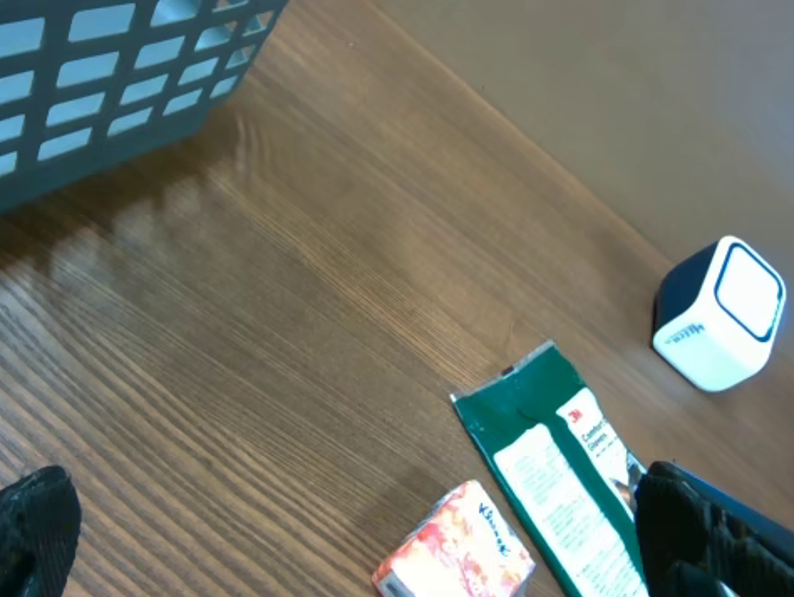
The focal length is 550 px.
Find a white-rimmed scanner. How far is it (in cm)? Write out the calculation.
Pixel: (721, 299)
Endpoints: (674, 269), (766, 361)
Apparent span = √((766 - 674)² + (361 - 269)²) = 130 px
Physical span ≈ 11.9 cm
Distance = focal length · physical span / apparent span = 550 · 11.9 / 130 = 50.3 cm
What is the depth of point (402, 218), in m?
0.423
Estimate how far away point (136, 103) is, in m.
0.280
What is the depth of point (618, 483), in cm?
36.5
